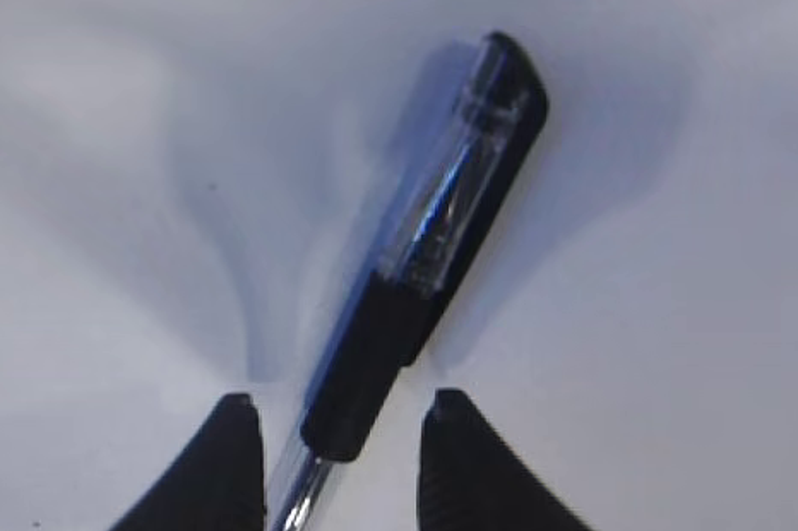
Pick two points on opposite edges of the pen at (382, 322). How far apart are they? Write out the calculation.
Physical span ≈ 1.3 cm
Edges: (351, 306), (424, 345)
Span in the image = √((424 - 351)² + (345 - 306)²) = 83 px
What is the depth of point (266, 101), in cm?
11.9
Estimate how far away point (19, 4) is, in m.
0.11
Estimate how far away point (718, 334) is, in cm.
13.6
